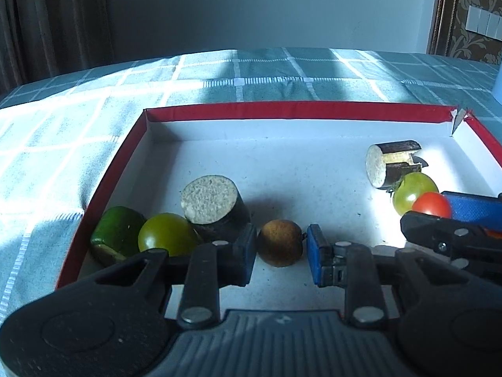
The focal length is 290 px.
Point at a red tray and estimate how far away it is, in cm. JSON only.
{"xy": [291, 109], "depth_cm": 25.5}
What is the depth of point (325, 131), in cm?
26.3
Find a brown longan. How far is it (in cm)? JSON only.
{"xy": [281, 243], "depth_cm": 14.1}
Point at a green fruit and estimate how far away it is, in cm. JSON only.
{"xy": [116, 235], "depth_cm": 13.6}
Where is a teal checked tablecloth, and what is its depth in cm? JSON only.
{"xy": [36, 154], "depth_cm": 23.1}
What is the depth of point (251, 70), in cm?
40.7
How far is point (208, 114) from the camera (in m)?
0.249
